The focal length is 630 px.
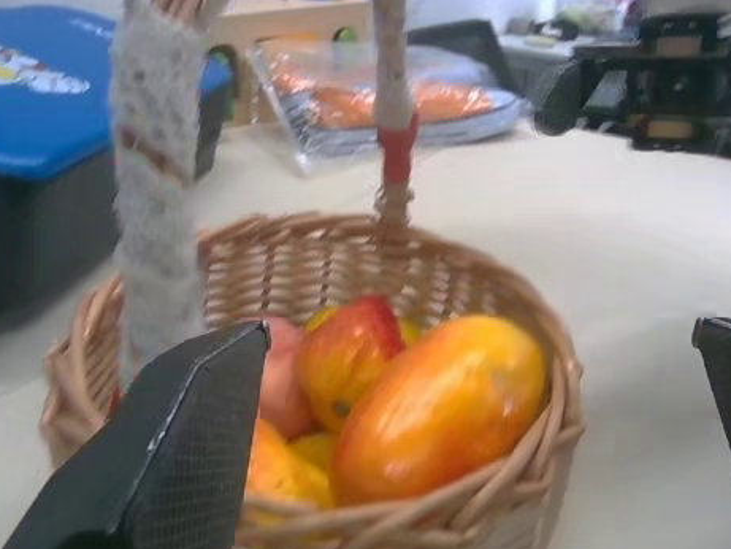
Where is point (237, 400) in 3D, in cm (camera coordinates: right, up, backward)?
(-1.8, -1.7, -8.7)

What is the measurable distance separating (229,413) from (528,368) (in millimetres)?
151

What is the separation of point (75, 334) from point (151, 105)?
119mm

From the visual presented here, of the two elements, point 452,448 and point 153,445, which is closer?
point 153,445

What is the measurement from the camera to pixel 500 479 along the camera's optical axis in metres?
0.177

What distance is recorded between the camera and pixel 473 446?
0.625 feet

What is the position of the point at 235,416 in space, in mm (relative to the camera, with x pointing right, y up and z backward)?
(-18, -19, -86)

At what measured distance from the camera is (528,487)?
18.5cm

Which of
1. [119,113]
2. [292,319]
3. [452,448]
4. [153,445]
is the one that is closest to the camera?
[153,445]

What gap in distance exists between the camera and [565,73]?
274 millimetres

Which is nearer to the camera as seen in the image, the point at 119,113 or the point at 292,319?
the point at 119,113

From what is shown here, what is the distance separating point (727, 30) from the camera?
25.6 cm

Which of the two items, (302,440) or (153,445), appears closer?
(153,445)

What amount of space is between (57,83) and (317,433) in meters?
0.335

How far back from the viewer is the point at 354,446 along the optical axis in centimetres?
19.0

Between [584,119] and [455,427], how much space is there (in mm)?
166

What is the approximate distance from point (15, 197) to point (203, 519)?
345 millimetres

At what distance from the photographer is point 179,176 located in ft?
0.442

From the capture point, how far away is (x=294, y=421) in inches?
10.34

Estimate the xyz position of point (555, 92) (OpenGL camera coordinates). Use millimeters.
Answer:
(83, 80, -271)

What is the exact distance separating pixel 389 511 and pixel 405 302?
174 mm

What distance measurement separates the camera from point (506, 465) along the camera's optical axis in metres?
0.181

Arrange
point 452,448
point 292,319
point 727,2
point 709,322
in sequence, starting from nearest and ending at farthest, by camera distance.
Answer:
1. point 709,322
2. point 452,448
3. point 727,2
4. point 292,319
